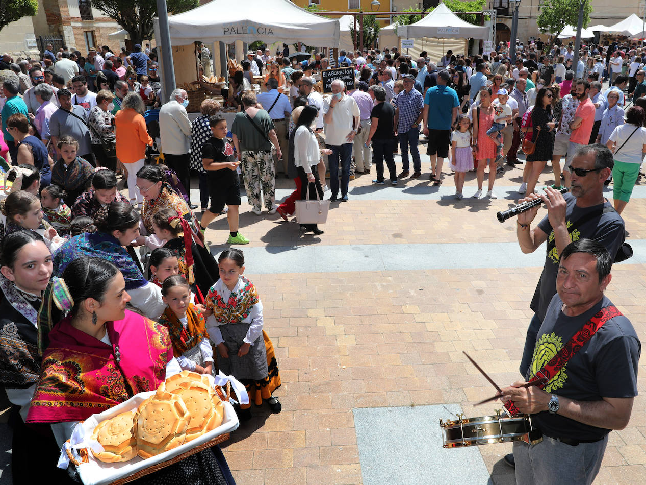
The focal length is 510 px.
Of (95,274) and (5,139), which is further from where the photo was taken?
(5,139)

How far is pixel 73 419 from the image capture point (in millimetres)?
2304

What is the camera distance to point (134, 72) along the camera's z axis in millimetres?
15687

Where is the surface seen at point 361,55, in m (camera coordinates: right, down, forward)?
(1.77, -8.53, 23.14)

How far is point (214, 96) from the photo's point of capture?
13034mm

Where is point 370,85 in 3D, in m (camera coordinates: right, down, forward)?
(1.32, -4.33, 13.94)

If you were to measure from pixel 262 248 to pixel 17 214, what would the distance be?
11.5 ft

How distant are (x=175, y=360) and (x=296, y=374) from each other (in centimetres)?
176

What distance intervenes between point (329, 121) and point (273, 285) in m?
3.71

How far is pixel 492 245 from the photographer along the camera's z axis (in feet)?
23.6

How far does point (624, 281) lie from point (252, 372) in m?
4.74

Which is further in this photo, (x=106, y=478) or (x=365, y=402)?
(x=365, y=402)

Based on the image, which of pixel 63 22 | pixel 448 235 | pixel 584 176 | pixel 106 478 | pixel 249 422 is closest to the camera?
pixel 106 478

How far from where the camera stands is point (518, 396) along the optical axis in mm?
2324

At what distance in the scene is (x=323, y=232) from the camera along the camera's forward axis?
25.2ft

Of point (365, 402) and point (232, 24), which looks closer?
point (365, 402)

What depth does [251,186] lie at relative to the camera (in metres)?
8.23

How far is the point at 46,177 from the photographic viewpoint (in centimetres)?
632

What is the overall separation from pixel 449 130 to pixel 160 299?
7.60 meters

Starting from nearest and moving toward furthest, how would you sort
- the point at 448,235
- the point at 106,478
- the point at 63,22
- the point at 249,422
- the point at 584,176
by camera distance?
the point at 106,478 < the point at 584,176 < the point at 249,422 < the point at 448,235 < the point at 63,22

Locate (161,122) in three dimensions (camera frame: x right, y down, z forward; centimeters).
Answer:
(-250, -186, 788)

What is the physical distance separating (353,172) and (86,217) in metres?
6.74

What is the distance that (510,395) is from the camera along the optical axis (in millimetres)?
2334
